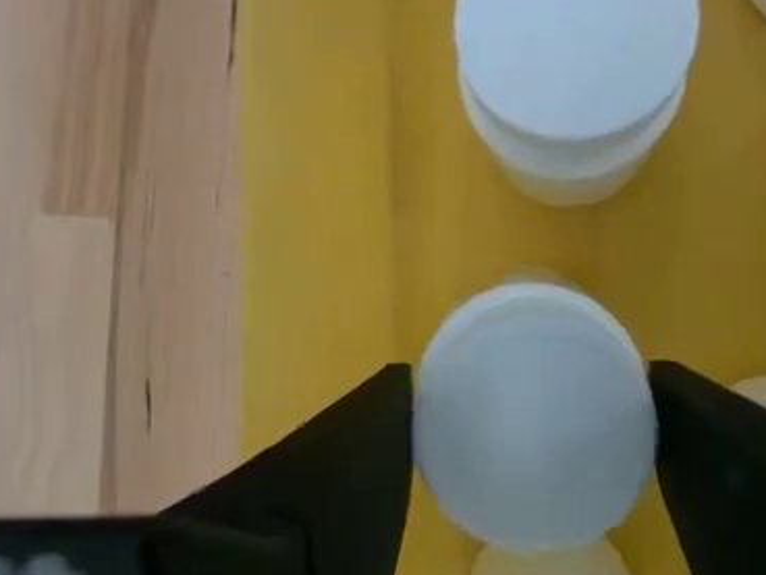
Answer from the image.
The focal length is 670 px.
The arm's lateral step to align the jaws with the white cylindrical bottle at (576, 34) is 0.004 m to the right.
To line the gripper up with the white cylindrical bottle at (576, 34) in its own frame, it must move 0.055 m up.
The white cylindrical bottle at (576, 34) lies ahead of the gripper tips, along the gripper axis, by 0.005 m.
